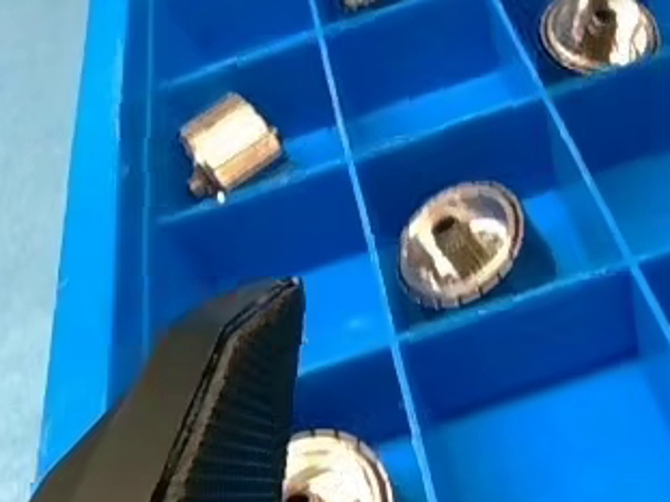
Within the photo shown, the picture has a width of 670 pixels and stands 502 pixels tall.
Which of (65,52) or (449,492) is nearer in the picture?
(449,492)

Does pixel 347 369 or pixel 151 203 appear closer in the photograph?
pixel 347 369

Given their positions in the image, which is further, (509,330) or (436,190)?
(436,190)

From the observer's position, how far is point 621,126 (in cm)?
21.2

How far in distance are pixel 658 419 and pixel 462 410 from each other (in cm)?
4.3

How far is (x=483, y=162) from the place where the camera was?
21.5 centimetres

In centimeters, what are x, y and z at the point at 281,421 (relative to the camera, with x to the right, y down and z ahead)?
(-0.6, 1.9, 9.9)

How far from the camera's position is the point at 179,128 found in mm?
250

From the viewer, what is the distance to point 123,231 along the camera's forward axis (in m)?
0.194

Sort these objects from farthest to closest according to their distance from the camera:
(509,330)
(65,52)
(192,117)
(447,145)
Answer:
(65,52), (192,117), (447,145), (509,330)

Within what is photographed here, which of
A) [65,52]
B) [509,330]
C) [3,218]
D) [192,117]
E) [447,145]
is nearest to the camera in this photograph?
[509,330]

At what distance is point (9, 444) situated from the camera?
241 mm

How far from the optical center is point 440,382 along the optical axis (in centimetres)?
18.6

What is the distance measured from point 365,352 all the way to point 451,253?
37 millimetres

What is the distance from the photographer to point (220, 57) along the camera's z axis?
0.301m

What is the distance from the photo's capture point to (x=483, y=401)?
0.633 feet

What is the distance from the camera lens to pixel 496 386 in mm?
190

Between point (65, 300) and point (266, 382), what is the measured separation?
3.99 inches

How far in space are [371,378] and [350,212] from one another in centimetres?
5.4

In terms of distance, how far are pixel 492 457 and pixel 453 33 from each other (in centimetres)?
12.5

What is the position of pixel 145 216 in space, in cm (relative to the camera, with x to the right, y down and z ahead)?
(-4.4, -0.8, 20.7)

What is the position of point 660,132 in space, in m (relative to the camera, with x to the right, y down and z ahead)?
(0.086, -0.031, 0.215)

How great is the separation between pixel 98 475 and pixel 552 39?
195 millimetres
